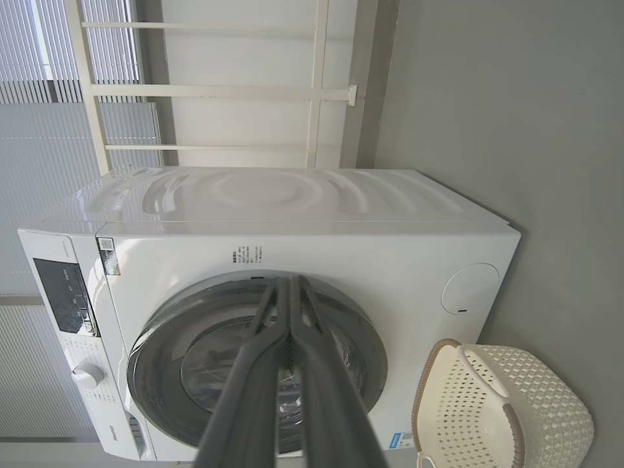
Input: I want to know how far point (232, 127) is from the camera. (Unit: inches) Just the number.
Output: 45.7
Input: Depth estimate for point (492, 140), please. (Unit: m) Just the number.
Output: 0.643
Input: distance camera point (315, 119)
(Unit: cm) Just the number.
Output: 116.5
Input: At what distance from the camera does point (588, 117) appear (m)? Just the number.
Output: 0.457
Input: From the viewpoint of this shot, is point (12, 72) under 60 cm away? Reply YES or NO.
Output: NO.
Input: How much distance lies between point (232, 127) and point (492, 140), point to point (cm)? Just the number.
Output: 85.1
